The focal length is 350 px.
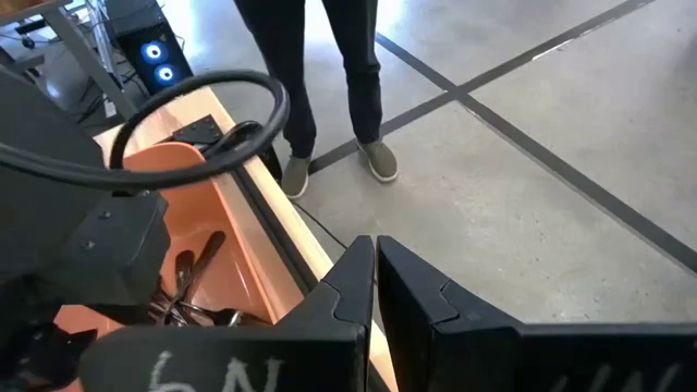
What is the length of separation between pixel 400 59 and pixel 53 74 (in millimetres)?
1904

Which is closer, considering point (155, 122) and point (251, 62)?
point (155, 122)

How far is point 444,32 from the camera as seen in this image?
2198mm

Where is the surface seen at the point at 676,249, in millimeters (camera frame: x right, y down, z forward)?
(1119, 191, 1189)

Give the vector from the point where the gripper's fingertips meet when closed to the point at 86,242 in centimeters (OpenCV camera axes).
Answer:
(-13.4, 0.5, 5.7)

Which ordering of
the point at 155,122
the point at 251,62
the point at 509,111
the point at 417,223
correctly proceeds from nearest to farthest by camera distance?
the point at 155,122 < the point at 417,223 < the point at 509,111 < the point at 251,62

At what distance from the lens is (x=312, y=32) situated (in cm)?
241.3

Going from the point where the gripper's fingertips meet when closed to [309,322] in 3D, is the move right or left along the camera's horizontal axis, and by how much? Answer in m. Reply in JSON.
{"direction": "left", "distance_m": 0.017}

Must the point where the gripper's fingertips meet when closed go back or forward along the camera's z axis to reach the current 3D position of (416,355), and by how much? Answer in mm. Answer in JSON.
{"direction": "back", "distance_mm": 39}

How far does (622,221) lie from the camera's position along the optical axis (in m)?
1.277

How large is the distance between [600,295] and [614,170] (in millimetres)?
574

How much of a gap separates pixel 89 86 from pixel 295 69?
1.278 metres

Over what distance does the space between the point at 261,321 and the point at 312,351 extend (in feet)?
1.091

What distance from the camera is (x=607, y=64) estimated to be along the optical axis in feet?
5.979

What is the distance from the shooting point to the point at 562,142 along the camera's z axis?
1.537 m

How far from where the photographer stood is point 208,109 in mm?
560

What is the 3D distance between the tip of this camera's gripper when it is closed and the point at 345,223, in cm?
130.8

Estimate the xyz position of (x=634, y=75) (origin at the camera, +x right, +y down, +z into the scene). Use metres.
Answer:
(1.433, -0.586, 1.745)

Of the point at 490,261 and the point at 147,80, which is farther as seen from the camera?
the point at 147,80

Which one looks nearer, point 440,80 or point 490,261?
point 490,261

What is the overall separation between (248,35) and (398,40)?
41.88 inches

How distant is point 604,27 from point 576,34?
16.9cm

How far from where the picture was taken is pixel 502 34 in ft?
6.891

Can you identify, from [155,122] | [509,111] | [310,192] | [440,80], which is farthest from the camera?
[440,80]

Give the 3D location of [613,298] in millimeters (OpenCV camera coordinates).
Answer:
(852, 336, 1119)

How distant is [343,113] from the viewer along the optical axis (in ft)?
5.997

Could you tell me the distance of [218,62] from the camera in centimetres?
232.1
